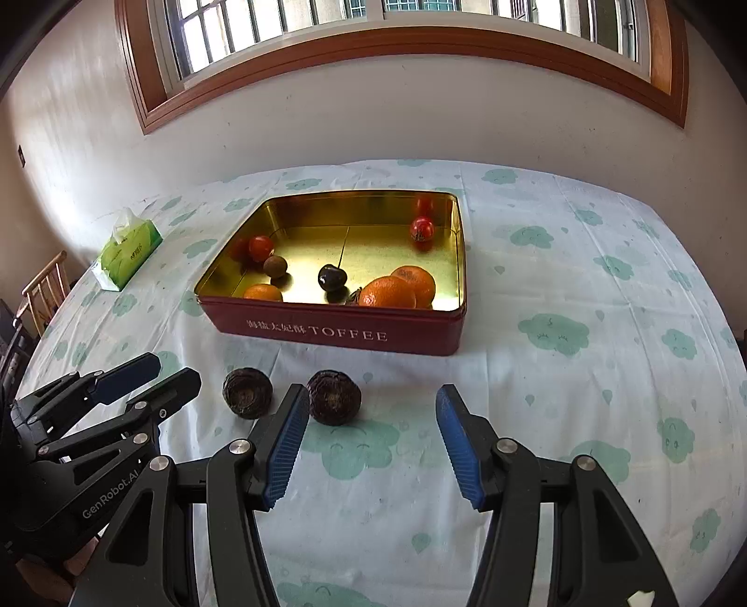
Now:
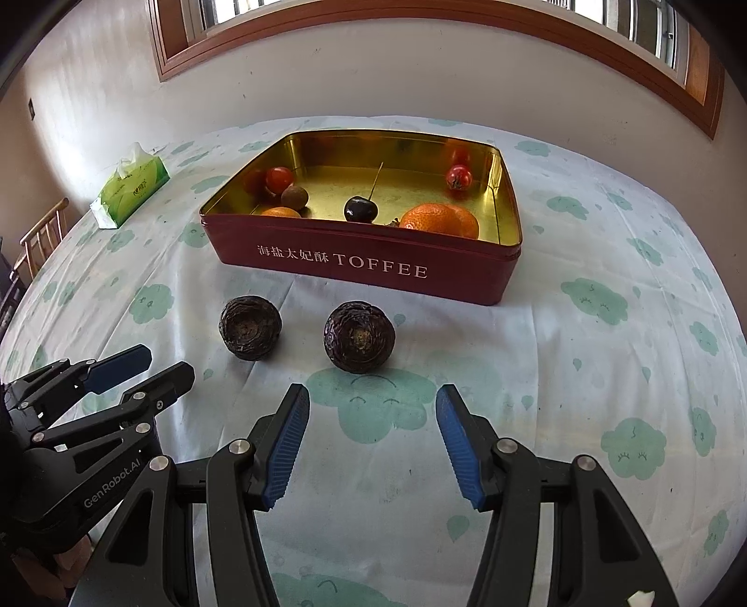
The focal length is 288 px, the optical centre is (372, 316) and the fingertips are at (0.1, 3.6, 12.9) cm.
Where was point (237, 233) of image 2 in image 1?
[228, 310]
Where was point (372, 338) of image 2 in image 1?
[342, 399]
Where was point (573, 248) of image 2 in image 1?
[534, 283]
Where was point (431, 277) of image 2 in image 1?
[391, 340]
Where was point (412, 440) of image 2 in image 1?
[381, 476]
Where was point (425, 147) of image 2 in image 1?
[391, 201]
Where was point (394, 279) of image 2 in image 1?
[361, 343]
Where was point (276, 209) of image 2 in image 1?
[259, 285]
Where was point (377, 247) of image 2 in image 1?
[343, 320]
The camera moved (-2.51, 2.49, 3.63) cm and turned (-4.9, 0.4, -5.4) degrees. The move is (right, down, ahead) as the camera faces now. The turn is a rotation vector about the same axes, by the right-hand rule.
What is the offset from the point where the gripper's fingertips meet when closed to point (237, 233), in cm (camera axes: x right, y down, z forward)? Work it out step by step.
In image 1: (228, 310)
Lens distortion: too large to triangulate
Estimated depth ≈ 18.7 cm
Right of the camera ≈ -9.9 cm
Down from the camera ≈ -6.1 cm
Offset = (right, down, depth) − fingertips = (-9.9, -6.1, 18.7) − (0.1, 3.6, 12.9) = (-10.0, -9.7, 5.8) cm
Would closing now pinch that exact spot? no
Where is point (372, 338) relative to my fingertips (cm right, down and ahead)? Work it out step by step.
In image 1: (342, 399)
Lens distortion: small
With the camera's turn undone = (342, 399) rotated by (4.9, -0.4, 5.4) degrees = (334, 370)
Shift in x = 334 − 372 = -38 px
Pixels from centre = 334 − 372 = -38 px
Depth = (focal length × move right − pixels from centre × move ahead) / shift = (288 × (-2.51) − (-38) × 3.63) / (-38) = (-722.88 − (-137.94)) / (-38) = -584.94 / (-38) = 15.4 cm
Right of the camera = (x − centre x) × depth / focal length = (372 − 372) × 15.4 / 288 = 0.0 cm
Down from the camera = (y − centre y) × depth / focal length = (338 − 316) × 15.4 / 288 = 1.2 cm
Offset = (right, down, depth) − fingertips = (0.0, 1.2, 15.4) − (0.1, 3.6, 12.9) = (-0.1, -2.4, 2.5) cm
Would closing now pinch that exact spot? no
